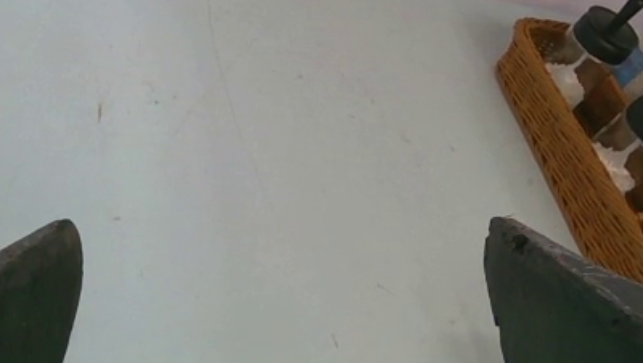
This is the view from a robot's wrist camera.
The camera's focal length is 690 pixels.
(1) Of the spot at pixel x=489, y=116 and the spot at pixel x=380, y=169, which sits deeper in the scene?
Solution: the spot at pixel x=489, y=116
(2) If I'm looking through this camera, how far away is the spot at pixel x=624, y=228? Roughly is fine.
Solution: 24 inches
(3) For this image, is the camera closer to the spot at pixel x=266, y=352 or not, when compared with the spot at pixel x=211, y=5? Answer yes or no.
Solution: yes
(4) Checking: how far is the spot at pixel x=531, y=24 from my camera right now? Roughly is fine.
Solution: 30 inches
